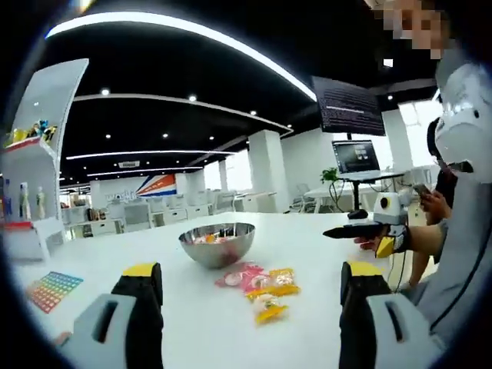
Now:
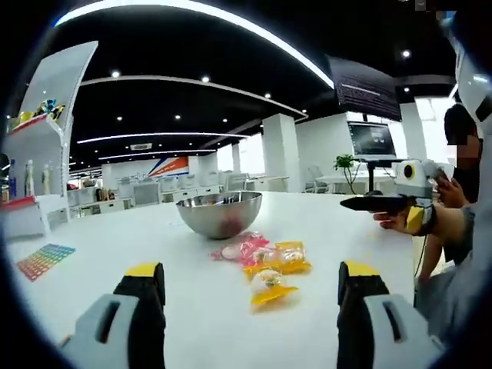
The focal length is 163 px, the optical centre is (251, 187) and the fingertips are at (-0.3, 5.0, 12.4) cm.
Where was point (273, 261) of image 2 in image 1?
[269, 286]
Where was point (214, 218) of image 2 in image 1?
[215, 252]
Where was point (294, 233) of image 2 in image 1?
[284, 258]
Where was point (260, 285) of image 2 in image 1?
[260, 307]
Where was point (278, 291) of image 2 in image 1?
[274, 310]
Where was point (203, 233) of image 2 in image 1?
[205, 264]
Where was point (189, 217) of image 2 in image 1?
[193, 252]
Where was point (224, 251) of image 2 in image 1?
[227, 280]
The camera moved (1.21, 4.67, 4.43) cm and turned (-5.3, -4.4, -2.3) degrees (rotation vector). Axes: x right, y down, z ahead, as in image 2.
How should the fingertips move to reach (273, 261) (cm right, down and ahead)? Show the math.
In image 1: (269, 286)
Lens distortion: too large to triangulate
Estimated depth ≈ 21.2 cm
Right of the camera ≈ 3.1 cm
Down from the camera ≈ 10.4 cm
From the fingertips = (right, down, depth) - fingertips = (3.1, 10.4, 21.2) - (-0.3, 5.0, 12.4) = (3.4, 5.4, 8.8) cm
Between the fingers? no
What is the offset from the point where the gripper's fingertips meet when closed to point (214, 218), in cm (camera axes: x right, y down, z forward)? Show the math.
In image 1: (215, 252)
Lens distortion: too large to triangulate
Estimated depth ≈ 28.1 cm
Right of the camera ≈ -6.7 cm
Down from the camera ≈ 5.6 cm
From the fingertips = (right, down, depth) - fingertips = (-6.7, 5.6, 28.1) - (-0.3, 5.0, 12.4) = (-6.4, 0.6, 15.7) cm
Between the fingers? no
